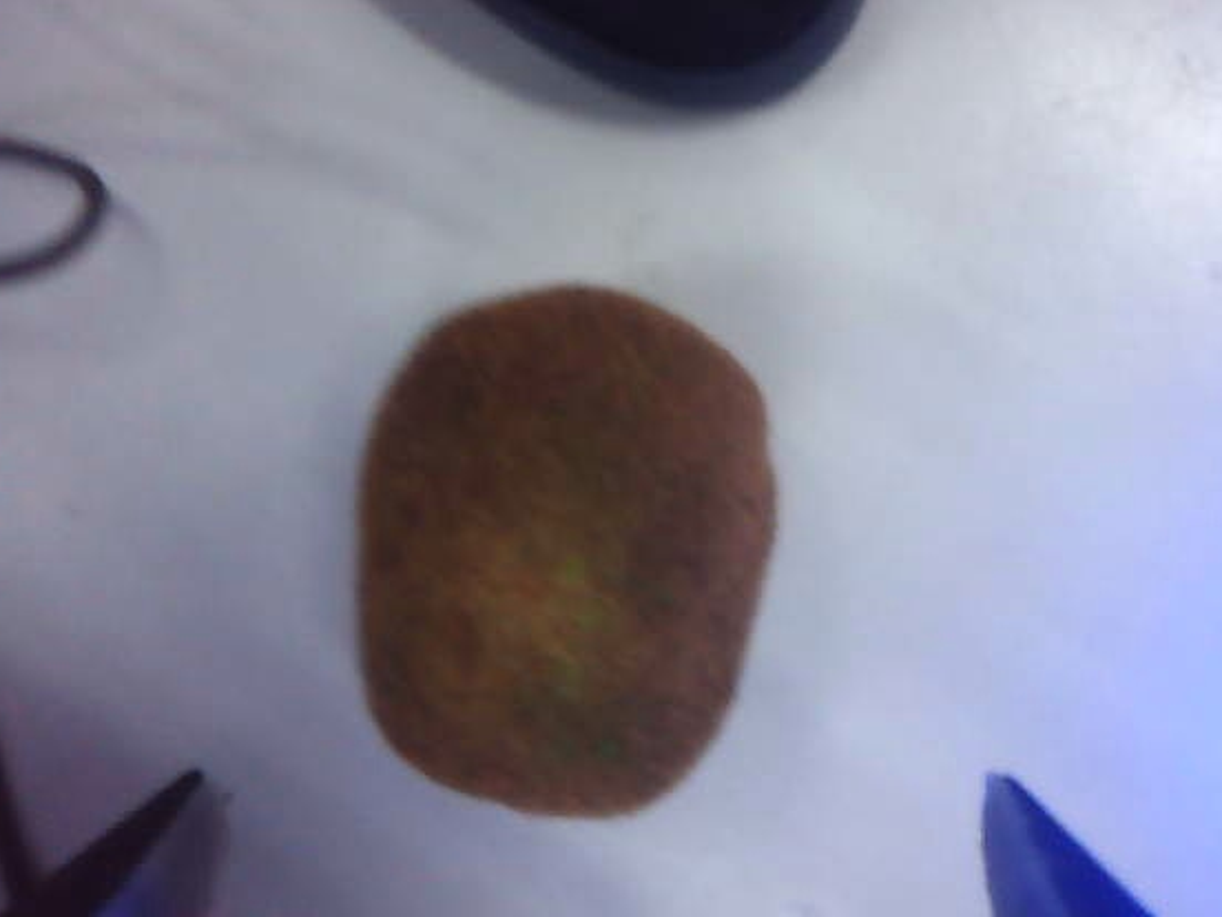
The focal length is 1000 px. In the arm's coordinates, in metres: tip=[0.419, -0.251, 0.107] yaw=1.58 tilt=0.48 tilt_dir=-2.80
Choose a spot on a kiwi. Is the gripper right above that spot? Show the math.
Kiwi: at (565, 548)
Where the gripper would land: (649, 696)
Offset right in the image ~ -0.010 m
Offset up in the image ~ 0.018 m
Image right, in the arm's axes = (cos(yaw), sin(yaw)) = (cos(1.58), sin(1.58)) = (-0.009, 1.000)
Image up, in the arm's axes = (-sin(yaw), cos(yaw)) = (-1.000, -0.009)
Move = offset right * image right + offset up * image up = -0.010 * (-0.009, 1.000) + 0.018 * (-1.000, -0.009) = (-0.018, -0.010) m
New position = tip + move = (0.419, -0.251) + (-0.018, -0.010) = (0.401, -0.261) m
Length of the move = sqrt((-0.018)**2 + (-0.010)**2) = 0.021 m
Lined up (within 0.02 m)? 0.021 >= 0.02, so no
